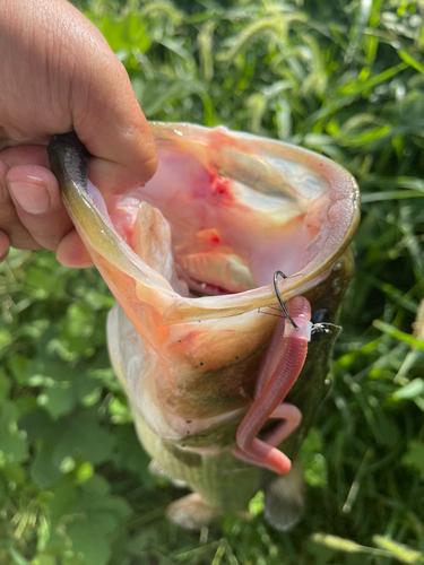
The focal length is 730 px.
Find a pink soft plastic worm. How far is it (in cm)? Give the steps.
Position in the image: (276, 391)
Edges: (258, 466), (301, 296)
Size in the image = √((301 - 258)² + (466 - 296)²) = 175 px
Real size ≈ 7.5 cm
Depth = focal length × real size / size in the image = 730 × 7.5 / 175 = 31.3 cm
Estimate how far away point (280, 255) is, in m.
0.371
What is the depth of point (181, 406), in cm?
33.8
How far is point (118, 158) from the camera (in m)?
0.321
